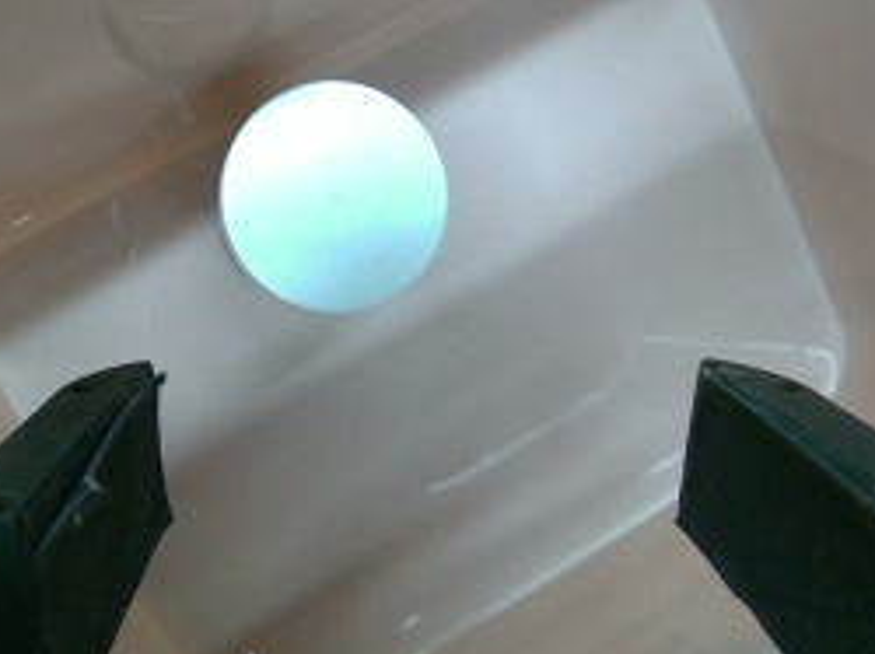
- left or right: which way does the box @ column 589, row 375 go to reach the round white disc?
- Left
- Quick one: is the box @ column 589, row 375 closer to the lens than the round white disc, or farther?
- Farther
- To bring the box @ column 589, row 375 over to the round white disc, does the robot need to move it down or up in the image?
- Up
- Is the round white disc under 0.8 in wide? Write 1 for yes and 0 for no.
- 0
